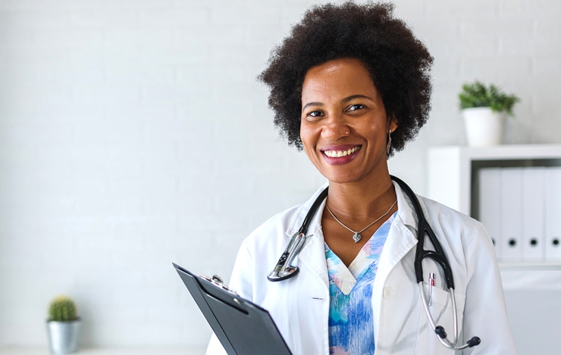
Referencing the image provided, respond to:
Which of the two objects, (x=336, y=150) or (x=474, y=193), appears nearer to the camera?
(x=336, y=150)

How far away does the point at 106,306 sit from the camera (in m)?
2.60

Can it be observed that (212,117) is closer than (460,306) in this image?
No

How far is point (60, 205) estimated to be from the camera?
262cm

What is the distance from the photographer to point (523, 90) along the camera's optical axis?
248 centimetres

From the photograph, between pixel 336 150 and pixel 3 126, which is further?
pixel 3 126

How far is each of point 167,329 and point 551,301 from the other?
159cm

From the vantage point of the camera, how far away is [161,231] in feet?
8.46

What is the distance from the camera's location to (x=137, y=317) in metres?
2.60

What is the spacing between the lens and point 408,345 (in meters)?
1.18

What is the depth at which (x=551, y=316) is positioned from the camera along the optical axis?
6.88 ft

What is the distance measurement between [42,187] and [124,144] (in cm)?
42

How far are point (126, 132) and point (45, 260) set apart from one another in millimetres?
690

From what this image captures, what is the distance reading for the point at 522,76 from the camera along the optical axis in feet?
8.13

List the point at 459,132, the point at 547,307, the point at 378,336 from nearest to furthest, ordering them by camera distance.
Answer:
1. the point at 378,336
2. the point at 547,307
3. the point at 459,132

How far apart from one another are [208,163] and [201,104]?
26 centimetres

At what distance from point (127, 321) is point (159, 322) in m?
0.15

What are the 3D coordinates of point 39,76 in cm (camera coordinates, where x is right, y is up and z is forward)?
(-108, 45, 260)

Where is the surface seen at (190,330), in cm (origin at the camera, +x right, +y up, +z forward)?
(-41, -69, 259)

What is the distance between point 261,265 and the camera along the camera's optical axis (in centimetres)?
135

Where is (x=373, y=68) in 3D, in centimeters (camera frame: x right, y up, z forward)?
(21, 25, 133)

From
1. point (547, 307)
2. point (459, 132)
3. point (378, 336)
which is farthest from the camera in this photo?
point (459, 132)

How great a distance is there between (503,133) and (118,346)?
190 centimetres
